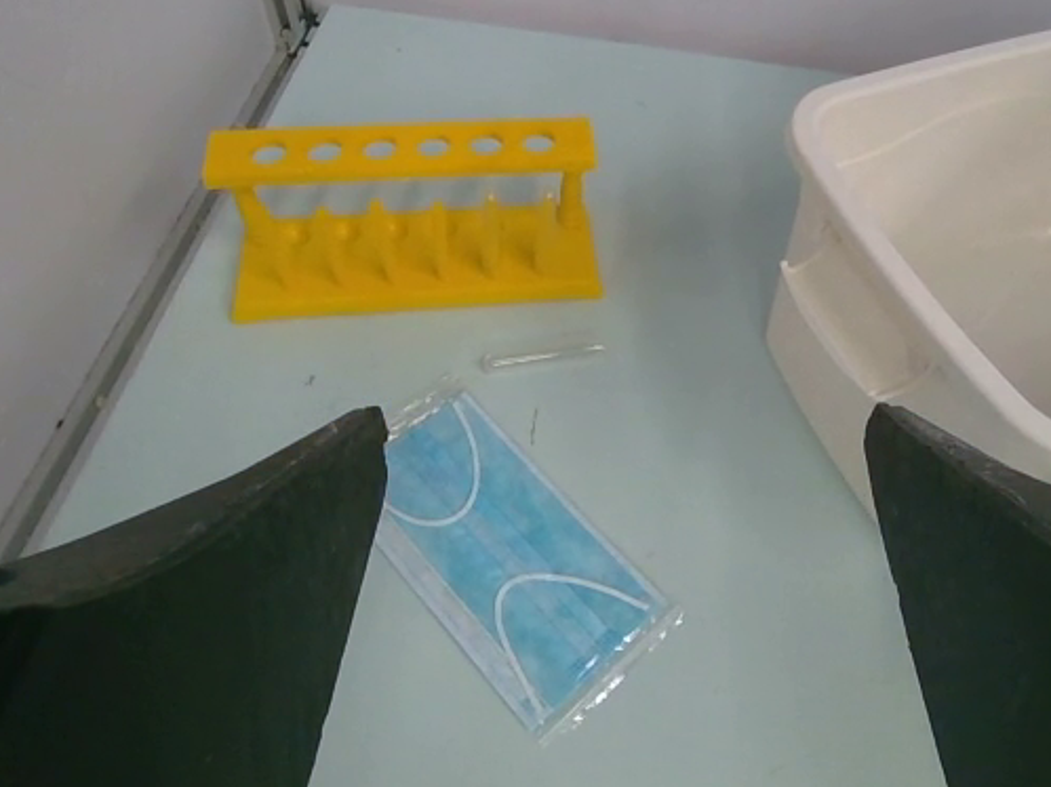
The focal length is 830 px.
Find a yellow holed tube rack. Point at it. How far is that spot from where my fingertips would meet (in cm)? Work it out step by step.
Where the fingertips would meet: at (624, 432), depth ≈ 14.9 cm
Yellow holed tube rack: at (378, 259), depth ≈ 53.9 cm
Ahead = object depth - fingertip depth = 53.9 - 14.9 = 39.0 cm
Right of the fingertips ≈ -16.7 cm
Down from the fingertips ≈ -6.7 cm
Straight-line distance = √(ahead² + right² + down²) = √(39.0² + (-16.7)² + (-6.7)²) = 43.0 cm
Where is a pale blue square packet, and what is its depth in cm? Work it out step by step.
Location: (550, 611)
Edge pixels: (439, 617), (562, 497)
Span in pixels = √((562 - 439)² + (617 - 497)²) = 172 px
Actual span ≈ 9.2 cm
Depth = focal length · actual span / span in pixels = 830 · 9.2 / 172 = 44.4 cm
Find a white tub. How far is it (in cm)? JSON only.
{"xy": [1045, 249], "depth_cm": 61.6}
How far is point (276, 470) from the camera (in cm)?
11.3
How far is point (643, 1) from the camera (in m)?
0.69
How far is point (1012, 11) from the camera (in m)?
0.67
